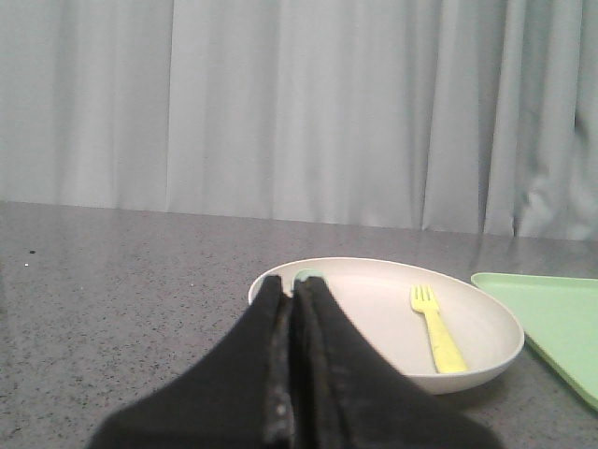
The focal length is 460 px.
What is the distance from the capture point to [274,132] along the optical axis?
76.1 cm

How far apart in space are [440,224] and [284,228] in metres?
0.270

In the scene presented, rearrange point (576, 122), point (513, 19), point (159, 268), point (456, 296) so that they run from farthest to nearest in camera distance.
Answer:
point (576, 122), point (513, 19), point (159, 268), point (456, 296)

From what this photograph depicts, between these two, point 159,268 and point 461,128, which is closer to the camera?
point 159,268

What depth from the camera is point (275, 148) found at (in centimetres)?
76.6

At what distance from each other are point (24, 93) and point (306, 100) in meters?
0.457

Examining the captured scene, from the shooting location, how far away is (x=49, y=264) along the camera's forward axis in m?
0.512

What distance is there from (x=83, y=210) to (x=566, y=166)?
0.809m

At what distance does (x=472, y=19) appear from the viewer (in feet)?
2.327

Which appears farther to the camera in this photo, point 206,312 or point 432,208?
point 432,208

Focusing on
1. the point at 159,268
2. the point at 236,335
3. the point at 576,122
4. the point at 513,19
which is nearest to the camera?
the point at 236,335

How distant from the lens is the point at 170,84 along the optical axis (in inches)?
29.25

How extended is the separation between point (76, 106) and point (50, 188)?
14.7 cm

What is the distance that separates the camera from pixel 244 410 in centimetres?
6.1

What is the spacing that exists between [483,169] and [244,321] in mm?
754

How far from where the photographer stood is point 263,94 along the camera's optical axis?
2.457ft

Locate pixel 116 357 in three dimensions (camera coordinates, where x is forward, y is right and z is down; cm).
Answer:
(33.6, -13.3, 11.2)

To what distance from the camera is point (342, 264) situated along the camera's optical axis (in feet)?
1.630

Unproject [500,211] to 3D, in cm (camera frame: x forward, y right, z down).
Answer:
(78.4, 34.1, 1.4)

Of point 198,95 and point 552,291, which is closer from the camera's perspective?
point 552,291

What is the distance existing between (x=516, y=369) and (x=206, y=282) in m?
0.300

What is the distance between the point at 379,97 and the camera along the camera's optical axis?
2.450 feet

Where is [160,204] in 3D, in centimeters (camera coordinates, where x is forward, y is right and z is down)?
(78.3, -23.8, 0.1)
